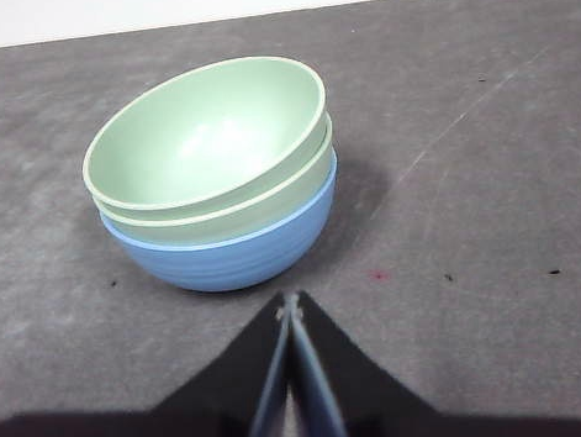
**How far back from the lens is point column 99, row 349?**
Approximately 30.0 centimeters.

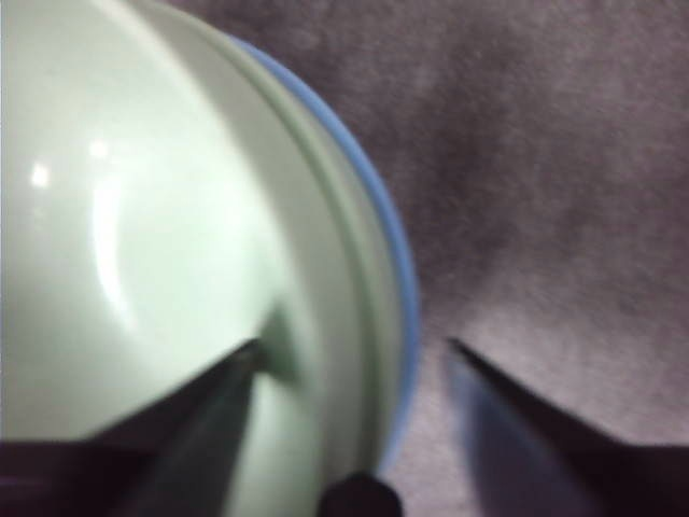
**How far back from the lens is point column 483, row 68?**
Approximately 14.2 centimeters.

